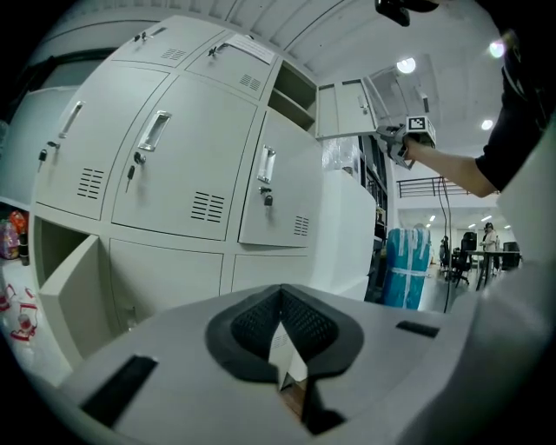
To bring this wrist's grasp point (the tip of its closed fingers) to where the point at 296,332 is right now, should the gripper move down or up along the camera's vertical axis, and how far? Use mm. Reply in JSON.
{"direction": "down", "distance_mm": 29}

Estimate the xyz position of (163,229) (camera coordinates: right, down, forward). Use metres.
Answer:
(-0.239, 0.018, 0.222)

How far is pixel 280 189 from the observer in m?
0.39

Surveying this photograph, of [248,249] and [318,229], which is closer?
[248,249]

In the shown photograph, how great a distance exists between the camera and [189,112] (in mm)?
232

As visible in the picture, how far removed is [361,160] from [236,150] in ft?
10.81

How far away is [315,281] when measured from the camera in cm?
47.9

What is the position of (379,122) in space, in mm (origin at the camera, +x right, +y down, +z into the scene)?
(3532, -3450, 3255)

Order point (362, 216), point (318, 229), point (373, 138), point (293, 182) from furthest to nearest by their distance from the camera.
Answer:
point (373, 138), point (362, 216), point (318, 229), point (293, 182)

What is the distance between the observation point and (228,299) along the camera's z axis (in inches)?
3.17

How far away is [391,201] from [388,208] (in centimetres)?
29.2

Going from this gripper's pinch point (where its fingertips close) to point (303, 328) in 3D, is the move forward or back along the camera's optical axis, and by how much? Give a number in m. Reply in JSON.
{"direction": "back", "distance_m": 0.035}

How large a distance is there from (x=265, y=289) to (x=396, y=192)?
652.1 cm

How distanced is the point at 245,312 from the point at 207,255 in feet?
0.83

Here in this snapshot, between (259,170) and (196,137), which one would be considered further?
(259,170)

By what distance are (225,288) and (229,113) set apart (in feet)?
1.54

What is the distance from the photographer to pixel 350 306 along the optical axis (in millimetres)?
70

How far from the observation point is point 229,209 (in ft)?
1.01

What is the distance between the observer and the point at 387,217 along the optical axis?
4.04 meters

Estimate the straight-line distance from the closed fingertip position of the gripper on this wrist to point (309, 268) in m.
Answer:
0.40

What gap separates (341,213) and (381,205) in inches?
179.62

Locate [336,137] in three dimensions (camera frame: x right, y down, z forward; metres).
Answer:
(0.241, -0.346, 0.463)

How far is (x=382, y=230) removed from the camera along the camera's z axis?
92.37 inches

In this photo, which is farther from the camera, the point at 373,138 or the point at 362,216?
the point at 373,138

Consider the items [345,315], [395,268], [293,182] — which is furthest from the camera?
[395,268]

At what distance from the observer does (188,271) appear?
0.25 meters

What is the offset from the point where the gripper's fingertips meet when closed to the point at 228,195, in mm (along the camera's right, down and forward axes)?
(-130, -117, 193)
